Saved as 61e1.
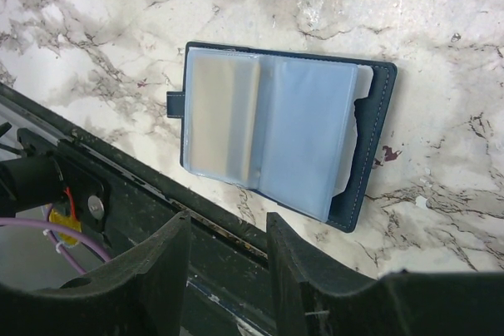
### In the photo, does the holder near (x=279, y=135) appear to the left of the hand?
Nope.

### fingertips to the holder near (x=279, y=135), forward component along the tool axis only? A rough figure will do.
8cm.

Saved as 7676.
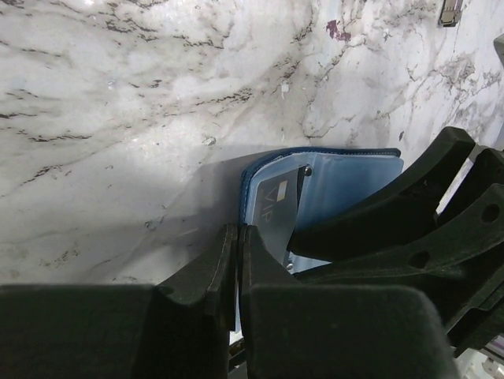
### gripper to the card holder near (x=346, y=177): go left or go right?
Right.

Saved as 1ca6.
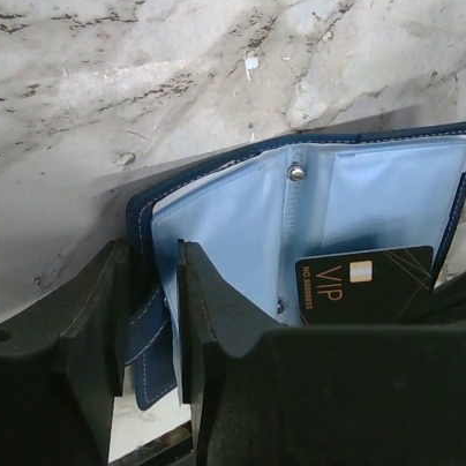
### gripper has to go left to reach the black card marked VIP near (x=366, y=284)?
Nope.

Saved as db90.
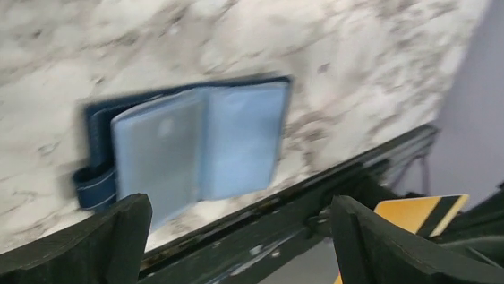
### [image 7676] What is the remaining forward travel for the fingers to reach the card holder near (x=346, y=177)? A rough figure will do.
6cm.

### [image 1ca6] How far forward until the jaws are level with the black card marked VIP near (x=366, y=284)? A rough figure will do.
1cm.

